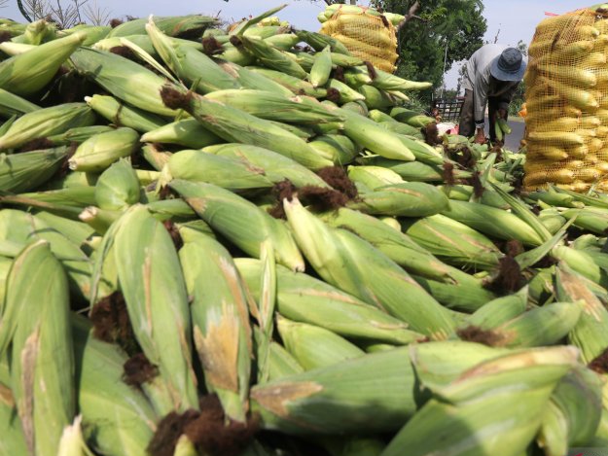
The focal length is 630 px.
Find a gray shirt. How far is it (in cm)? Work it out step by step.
Pixel: (486, 81)
Edges: (482, 121), (483, 45)
Span in the image = √((483 - 482)² + (121 - 45)²) = 76 px
True span ≈ 55.5 cm
Distance from the camera = focal length × true span / span in the image = 630 × 55.5 / 76 = 460.1 cm
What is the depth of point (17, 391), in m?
1.14
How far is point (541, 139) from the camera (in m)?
2.56
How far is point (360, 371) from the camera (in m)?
1.14
